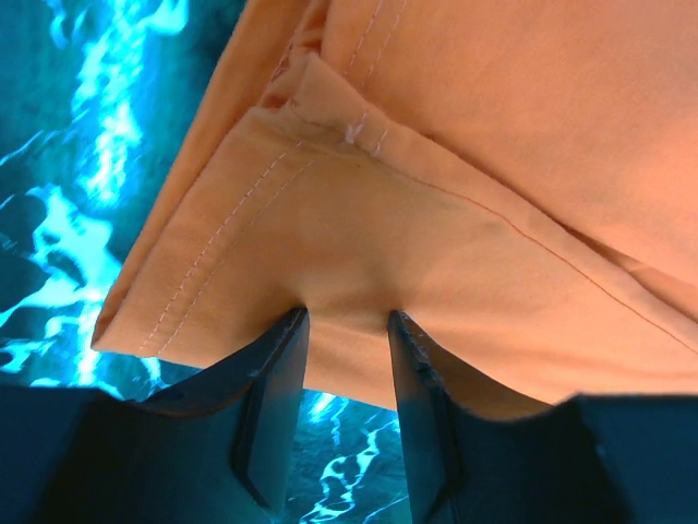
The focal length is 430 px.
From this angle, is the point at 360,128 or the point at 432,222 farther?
the point at 432,222

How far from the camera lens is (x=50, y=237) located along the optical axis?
4.59 inches

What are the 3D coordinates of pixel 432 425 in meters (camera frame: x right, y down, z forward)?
(0.015, 0.028, 0.076)

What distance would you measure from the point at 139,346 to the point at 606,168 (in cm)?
15.7

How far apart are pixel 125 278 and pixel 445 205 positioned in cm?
9.6

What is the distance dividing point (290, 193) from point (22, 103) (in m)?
0.064

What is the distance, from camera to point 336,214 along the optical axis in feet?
0.405

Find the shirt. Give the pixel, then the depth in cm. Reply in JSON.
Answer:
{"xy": [458, 164], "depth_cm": 11.7}

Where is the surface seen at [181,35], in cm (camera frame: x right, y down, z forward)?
(-3.7, -5.1, 9.3)

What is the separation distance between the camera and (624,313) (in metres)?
0.166

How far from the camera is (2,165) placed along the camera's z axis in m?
0.103

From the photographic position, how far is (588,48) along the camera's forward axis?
0.343 feet

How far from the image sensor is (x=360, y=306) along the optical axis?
0.145 m

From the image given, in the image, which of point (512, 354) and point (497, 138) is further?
point (512, 354)

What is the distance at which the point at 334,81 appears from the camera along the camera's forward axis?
3.85 inches

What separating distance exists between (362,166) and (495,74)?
4.0cm

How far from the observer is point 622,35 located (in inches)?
4.08

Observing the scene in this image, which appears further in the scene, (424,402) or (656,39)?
(656,39)
